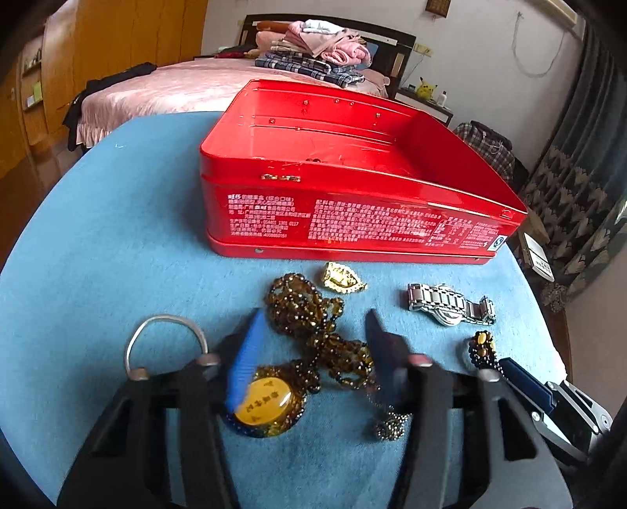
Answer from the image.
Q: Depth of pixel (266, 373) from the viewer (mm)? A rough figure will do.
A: I'd say 100 mm.
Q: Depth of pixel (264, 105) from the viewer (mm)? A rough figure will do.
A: I'd say 257 mm.
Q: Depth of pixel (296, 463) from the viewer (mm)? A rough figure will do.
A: I'd say 78 mm.
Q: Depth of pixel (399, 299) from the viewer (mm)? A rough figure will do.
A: I'd say 147 mm.
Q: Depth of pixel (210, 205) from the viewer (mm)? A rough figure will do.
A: I'd say 115 mm.
